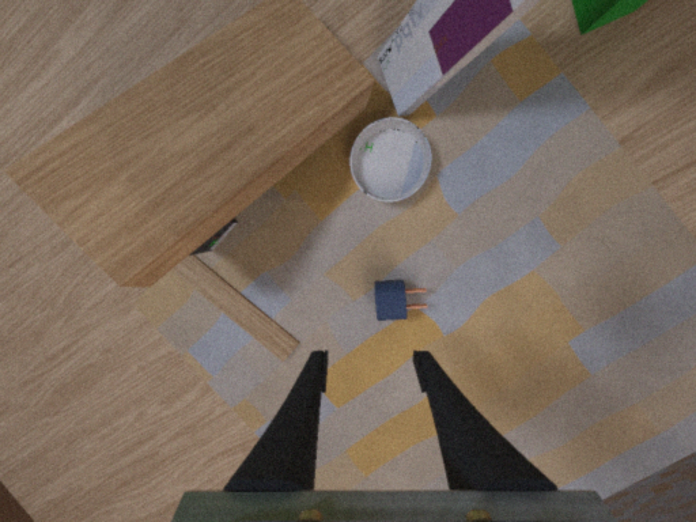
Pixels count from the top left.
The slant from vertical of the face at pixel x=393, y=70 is 34°.
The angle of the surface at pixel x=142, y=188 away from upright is 68°.
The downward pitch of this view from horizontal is 79°.
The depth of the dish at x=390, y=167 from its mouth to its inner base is 0.01 metres.
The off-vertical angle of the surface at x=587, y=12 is 0°.
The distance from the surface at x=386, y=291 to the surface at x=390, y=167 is 0.09 metres.
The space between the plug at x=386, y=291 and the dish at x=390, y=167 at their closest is 0.06 metres.
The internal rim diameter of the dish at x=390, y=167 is 0.06 metres.
